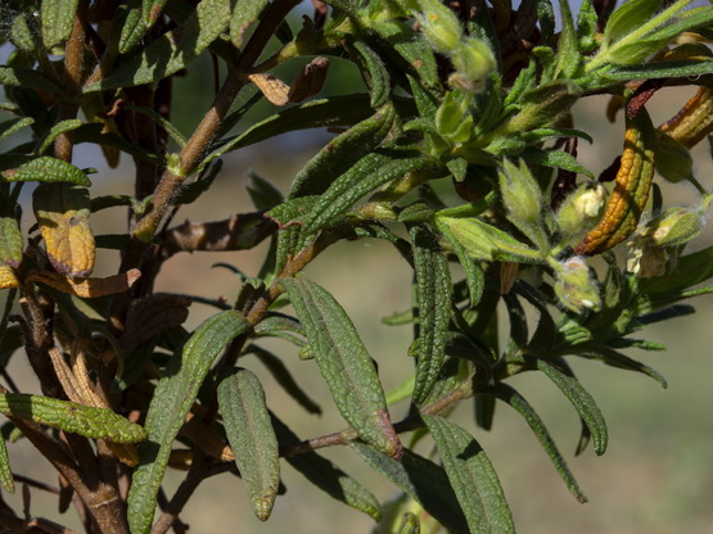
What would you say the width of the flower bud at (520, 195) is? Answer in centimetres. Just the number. 0.6
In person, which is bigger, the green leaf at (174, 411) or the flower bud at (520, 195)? green leaf
